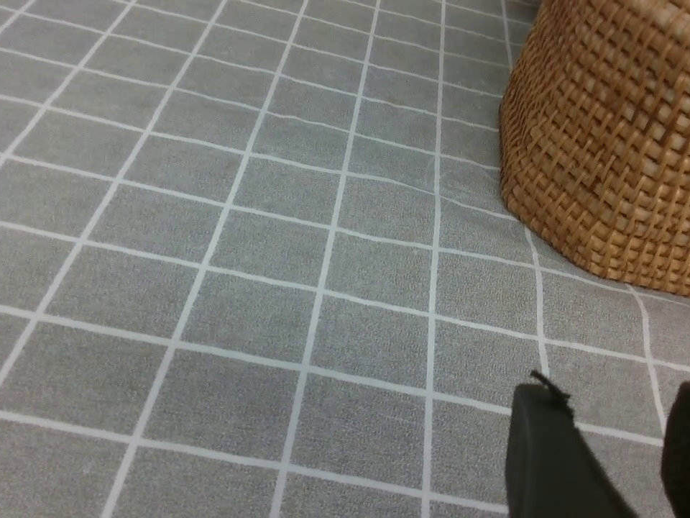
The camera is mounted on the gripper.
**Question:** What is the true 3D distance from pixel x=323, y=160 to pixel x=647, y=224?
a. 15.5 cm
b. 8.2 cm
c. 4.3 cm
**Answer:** a.

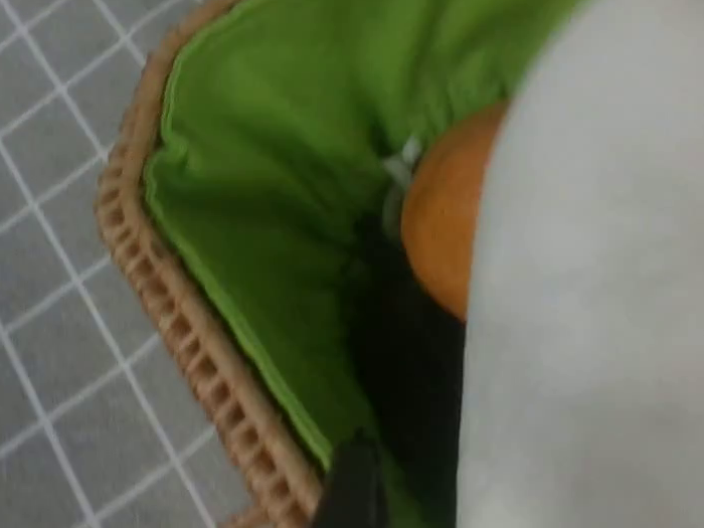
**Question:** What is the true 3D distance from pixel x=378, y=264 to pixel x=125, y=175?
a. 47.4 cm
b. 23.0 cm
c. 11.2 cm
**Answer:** c.

